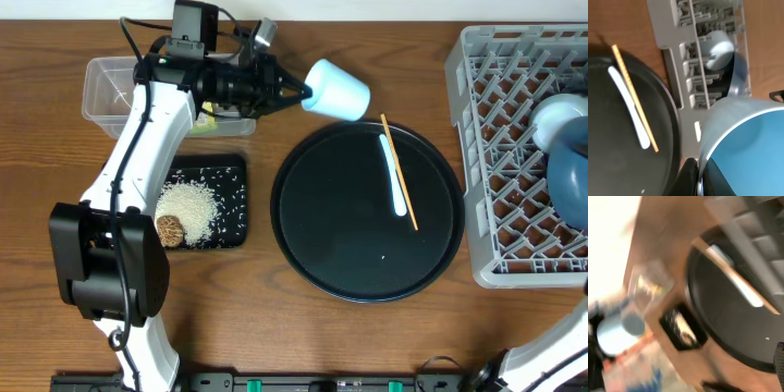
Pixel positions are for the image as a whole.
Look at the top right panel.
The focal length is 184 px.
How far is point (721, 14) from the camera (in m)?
0.732
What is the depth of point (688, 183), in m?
0.067
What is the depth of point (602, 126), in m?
0.294
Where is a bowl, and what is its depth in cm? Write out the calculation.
Location: (718, 52)
Endpoints: (712, 32), (722, 68)
Size in pixels = sqrt((722 - 712)**2 + (68 - 32)**2) = 37 px
Real size ~ 10.9 cm
Distance = focal length * real size / size in pixels = 184 * 10.9 / 37 = 54.2 cm
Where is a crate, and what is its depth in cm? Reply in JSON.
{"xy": [699, 51], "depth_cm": 39.0}
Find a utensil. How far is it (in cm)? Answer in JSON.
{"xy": [630, 106], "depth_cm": 33.5}
